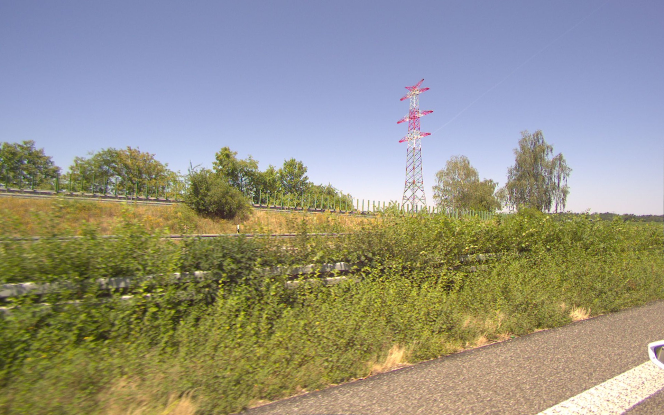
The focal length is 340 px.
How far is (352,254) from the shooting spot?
15.6 feet

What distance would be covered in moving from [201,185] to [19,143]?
16.8 m

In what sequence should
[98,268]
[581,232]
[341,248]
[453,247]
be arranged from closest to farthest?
[98,268], [341,248], [453,247], [581,232]

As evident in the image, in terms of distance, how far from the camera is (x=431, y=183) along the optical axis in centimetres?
5564

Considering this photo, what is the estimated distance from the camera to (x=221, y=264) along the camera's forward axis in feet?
12.7

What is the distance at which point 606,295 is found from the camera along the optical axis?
218 inches

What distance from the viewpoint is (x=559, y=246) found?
21.9ft

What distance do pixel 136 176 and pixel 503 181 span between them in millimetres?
48556

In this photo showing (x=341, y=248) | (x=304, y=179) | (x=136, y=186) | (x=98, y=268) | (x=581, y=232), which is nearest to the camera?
(x=98, y=268)

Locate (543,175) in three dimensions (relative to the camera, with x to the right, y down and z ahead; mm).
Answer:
(32738, -5163, 53410)

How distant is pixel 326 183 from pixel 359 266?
130 feet

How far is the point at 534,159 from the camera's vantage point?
51.5 meters

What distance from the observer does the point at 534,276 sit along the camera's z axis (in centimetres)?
524

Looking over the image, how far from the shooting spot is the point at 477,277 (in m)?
5.36

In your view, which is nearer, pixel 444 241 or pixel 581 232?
pixel 444 241

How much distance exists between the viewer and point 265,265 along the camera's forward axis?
4132 mm

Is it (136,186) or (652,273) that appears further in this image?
(136,186)

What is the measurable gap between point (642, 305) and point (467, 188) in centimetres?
4864

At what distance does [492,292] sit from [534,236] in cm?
209

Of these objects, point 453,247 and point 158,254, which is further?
point 453,247

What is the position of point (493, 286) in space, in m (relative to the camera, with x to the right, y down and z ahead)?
(2.26, 1.05, 4.86)

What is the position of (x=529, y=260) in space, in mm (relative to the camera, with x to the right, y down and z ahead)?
(3548, 885, 6181)

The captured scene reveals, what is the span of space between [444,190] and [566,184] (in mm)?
16672
